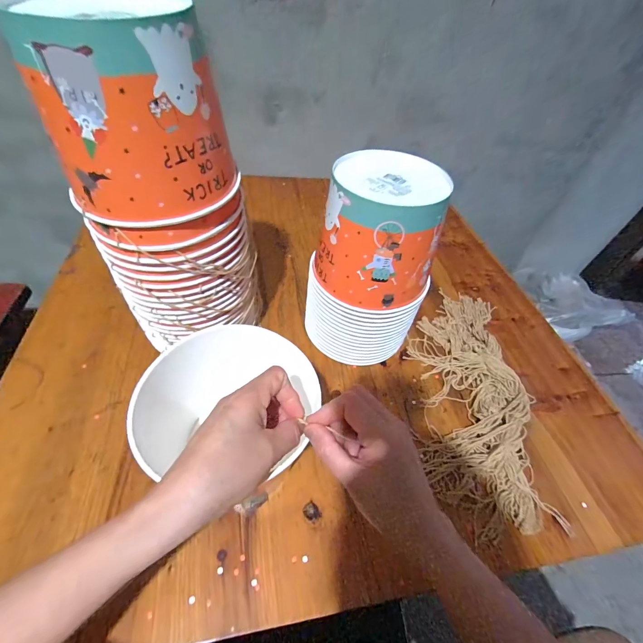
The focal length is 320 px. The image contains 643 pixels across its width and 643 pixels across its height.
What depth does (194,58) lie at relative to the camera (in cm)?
24.2

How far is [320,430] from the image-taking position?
0.259 m

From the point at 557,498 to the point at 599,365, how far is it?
4.800 feet

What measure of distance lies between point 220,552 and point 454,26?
3.335 feet

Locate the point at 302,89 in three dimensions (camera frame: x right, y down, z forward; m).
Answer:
(-0.045, -0.541, 0.734)

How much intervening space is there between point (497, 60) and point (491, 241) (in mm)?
709

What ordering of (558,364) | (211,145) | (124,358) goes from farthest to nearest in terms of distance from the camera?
(558,364)
(124,358)
(211,145)

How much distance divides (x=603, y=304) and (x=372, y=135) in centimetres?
89.4

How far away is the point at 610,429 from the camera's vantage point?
44.7 cm

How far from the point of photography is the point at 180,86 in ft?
0.781

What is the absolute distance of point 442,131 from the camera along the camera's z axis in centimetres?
85.6

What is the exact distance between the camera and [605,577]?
90.6 centimetres

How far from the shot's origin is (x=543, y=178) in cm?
106.7

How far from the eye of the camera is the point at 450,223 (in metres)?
0.781

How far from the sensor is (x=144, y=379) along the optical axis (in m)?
0.294

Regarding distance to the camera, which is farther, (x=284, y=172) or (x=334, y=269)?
(x=284, y=172)

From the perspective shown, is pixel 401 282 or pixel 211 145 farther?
pixel 401 282

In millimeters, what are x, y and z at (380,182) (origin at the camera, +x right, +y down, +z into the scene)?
(66, -156, 353)

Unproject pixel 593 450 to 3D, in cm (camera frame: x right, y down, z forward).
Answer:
(36.7, 17.4, 42.5)

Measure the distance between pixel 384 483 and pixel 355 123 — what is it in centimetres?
84.4

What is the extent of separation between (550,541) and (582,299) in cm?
97.6

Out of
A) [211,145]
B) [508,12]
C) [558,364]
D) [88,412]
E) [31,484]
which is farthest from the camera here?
[508,12]

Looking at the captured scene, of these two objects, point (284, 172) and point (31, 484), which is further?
point (284, 172)
